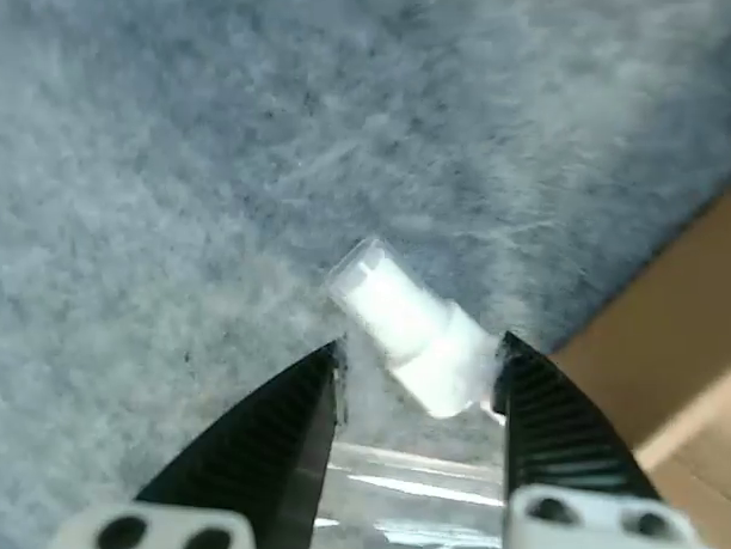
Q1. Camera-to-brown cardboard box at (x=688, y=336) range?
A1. 10.8 centimetres.

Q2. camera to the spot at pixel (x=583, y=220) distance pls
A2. 12.6 centimetres.

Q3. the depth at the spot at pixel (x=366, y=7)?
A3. 10.9 centimetres.

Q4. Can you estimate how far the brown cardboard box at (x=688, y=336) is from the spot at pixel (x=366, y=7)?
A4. 9.2 centimetres.

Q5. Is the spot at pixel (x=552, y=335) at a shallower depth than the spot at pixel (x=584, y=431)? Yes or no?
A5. No.

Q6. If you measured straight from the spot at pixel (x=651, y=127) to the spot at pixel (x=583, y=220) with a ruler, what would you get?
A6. 2.4 centimetres.

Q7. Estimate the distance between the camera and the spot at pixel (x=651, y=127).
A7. 11.8 centimetres.

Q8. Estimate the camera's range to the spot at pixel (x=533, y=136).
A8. 11.9 centimetres.

